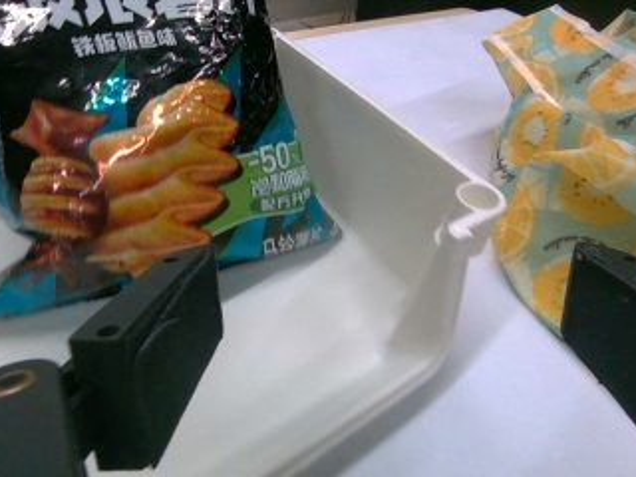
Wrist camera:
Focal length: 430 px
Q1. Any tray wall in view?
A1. yes

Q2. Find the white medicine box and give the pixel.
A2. not in frame

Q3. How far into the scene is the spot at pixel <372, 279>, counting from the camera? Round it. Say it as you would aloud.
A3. nine inches

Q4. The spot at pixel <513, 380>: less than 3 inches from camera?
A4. no

